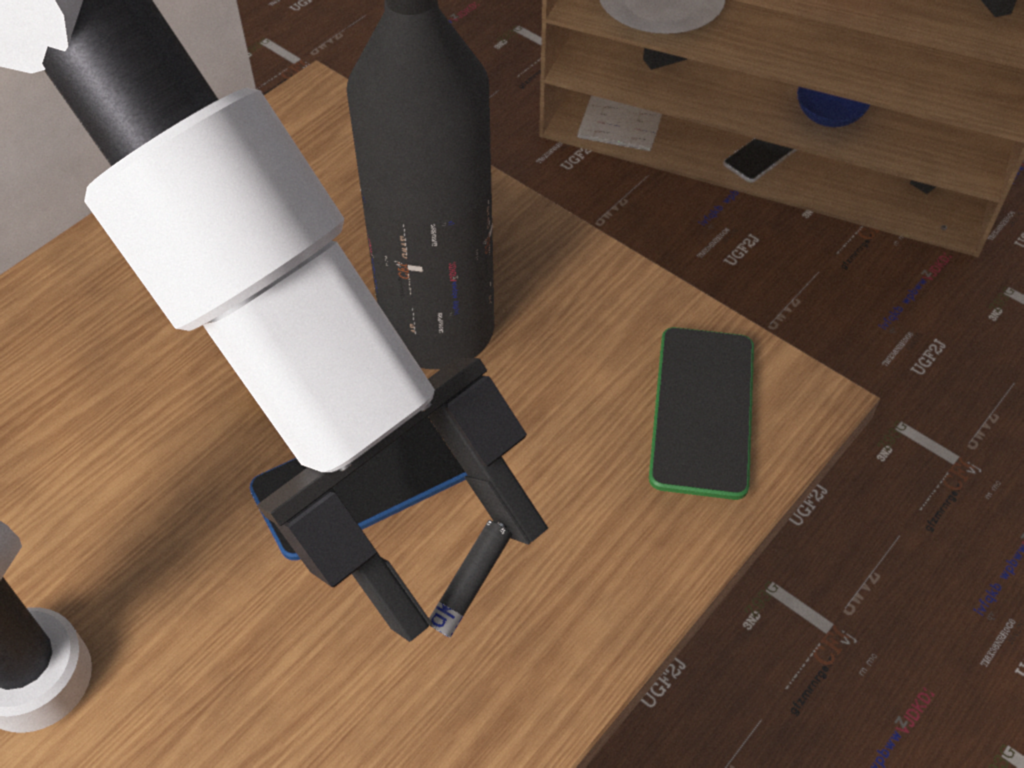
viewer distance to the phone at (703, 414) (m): 0.860
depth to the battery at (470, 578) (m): 0.430
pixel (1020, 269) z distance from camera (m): 2.086
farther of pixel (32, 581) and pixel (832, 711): pixel (832, 711)
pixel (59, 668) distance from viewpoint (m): 0.718
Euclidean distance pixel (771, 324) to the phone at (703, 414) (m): 1.199
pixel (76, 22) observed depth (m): 0.361
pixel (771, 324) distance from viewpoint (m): 2.014
